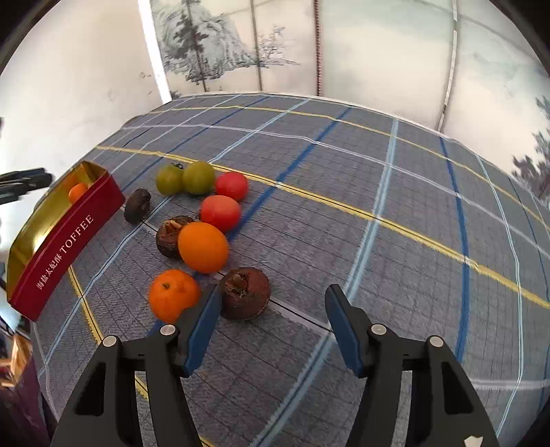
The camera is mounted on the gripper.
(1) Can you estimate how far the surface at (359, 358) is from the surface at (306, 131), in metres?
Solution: 0.311
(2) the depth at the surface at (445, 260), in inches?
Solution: 5.6
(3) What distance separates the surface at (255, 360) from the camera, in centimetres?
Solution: 11.3
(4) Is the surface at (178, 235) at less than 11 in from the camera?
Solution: Yes.
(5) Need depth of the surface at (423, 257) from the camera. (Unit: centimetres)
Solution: 14.7
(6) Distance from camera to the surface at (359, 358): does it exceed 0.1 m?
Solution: No.
